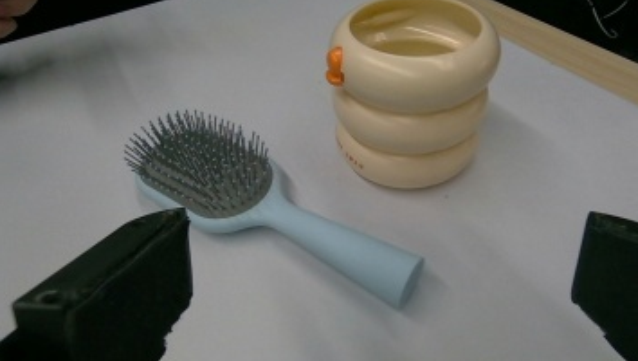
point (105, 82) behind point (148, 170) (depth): 5.2 inches.
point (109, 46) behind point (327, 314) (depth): 9.6 inches.
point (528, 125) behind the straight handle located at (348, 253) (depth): 3.5 inches.
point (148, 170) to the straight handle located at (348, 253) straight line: 6.1 inches.
